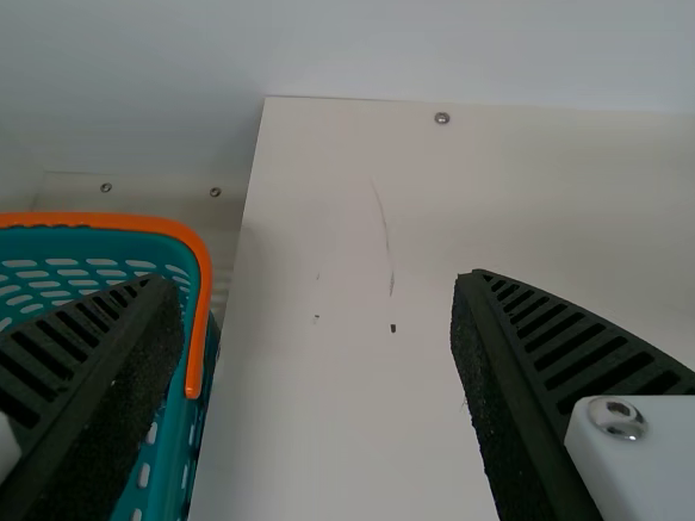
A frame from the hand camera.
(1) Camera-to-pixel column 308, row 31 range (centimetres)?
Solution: around 37.6 centimeters
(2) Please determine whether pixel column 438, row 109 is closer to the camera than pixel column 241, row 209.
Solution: yes
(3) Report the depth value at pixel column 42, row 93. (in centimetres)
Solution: around 45.6 centimeters
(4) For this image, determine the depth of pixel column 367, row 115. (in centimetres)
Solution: around 43.4 centimeters
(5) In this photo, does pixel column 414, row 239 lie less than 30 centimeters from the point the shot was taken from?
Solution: no
